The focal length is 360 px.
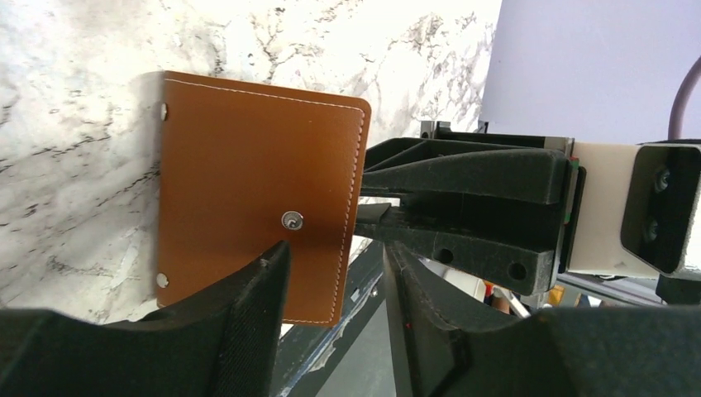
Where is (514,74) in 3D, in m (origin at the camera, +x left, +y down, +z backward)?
(-0.307, -0.247, -0.681)

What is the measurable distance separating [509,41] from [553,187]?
626 mm

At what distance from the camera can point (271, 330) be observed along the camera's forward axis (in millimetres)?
109

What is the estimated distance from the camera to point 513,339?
3.9 cm

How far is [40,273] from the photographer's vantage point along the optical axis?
0.405 ft

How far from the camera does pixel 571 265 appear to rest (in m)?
0.163

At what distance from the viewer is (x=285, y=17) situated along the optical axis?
188 millimetres

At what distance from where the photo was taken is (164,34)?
0.136 m

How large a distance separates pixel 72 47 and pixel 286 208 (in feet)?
0.288

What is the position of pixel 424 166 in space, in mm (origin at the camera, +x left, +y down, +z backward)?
(-33, -17, -167)

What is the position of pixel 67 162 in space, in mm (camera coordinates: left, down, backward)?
(98, -14, -121)

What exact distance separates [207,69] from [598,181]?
17.6cm

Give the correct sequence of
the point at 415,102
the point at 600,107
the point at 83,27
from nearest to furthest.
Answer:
the point at 83,27 → the point at 415,102 → the point at 600,107

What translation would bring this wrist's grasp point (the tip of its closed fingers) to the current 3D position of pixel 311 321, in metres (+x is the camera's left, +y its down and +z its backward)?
(0.012, 0.036, -0.015)

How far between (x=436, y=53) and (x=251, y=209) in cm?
33.1

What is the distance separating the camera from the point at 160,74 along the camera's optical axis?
0.139m

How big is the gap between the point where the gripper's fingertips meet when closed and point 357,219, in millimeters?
34

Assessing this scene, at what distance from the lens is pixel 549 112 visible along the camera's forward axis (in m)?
0.681

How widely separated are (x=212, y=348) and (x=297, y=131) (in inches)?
3.59

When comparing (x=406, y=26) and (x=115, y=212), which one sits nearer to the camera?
(x=115, y=212)

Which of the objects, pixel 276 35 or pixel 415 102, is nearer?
pixel 276 35

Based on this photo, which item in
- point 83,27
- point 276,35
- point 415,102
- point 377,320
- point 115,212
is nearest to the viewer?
point 83,27

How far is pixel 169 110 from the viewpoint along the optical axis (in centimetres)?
13.7

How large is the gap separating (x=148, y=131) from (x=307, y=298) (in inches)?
3.76

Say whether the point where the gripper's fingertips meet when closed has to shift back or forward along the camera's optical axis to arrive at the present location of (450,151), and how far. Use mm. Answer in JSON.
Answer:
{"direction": "forward", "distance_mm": 41}

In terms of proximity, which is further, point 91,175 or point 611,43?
point 611,43

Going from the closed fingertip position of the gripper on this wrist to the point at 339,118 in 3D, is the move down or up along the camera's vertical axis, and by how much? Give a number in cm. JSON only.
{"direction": "up", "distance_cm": 5.0}
